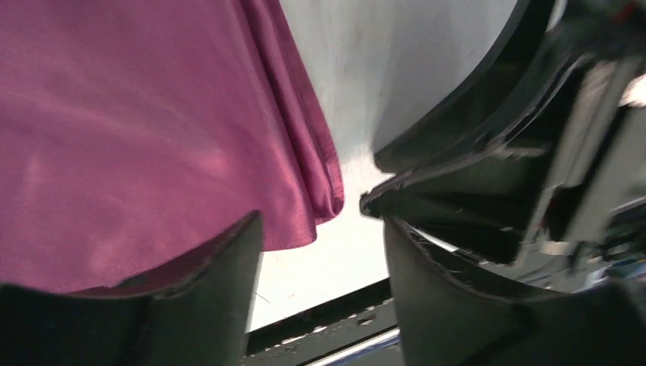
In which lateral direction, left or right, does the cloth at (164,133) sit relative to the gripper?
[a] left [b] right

a

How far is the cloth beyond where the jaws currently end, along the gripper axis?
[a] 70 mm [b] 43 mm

b

